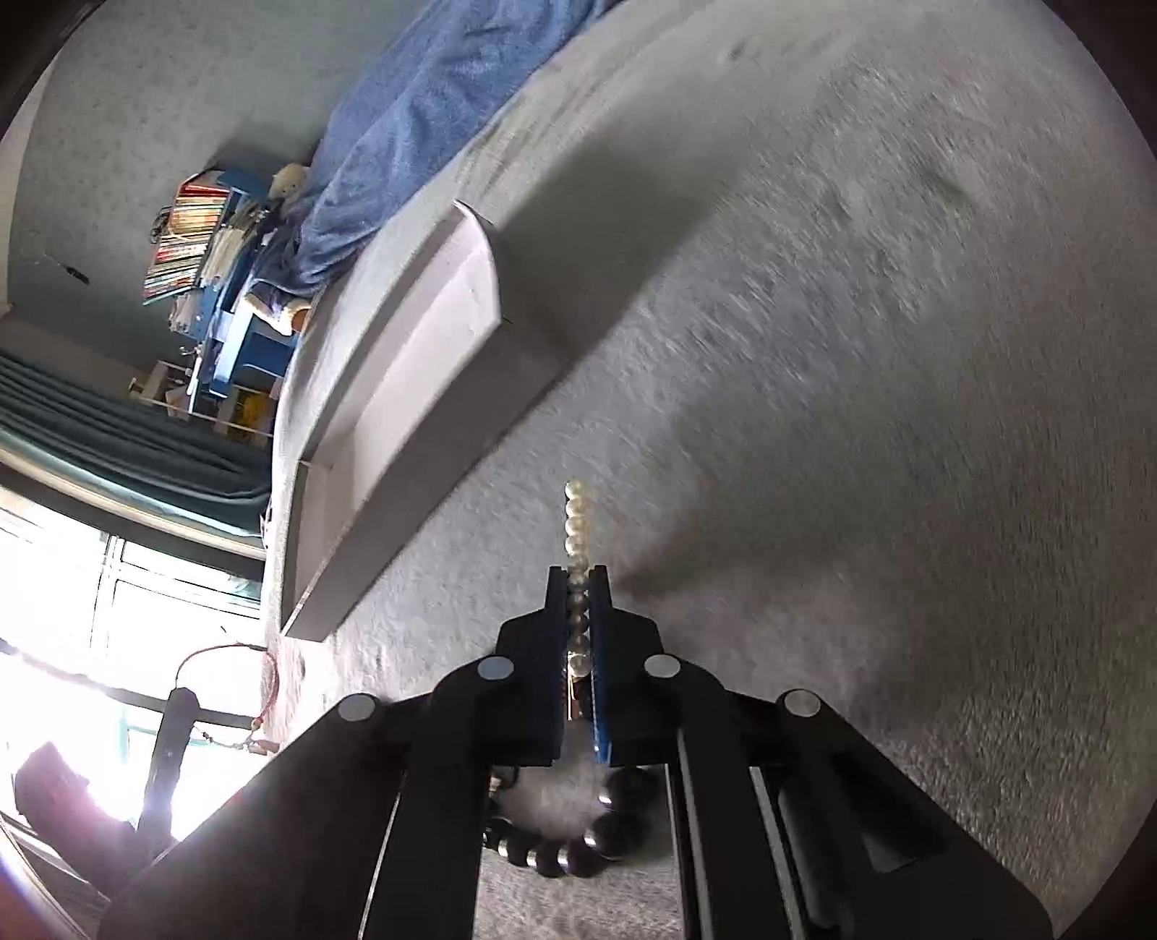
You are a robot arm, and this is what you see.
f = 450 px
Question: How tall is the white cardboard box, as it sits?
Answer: 3.8 cm

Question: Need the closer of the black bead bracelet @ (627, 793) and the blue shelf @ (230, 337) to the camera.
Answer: the black bead bracelet

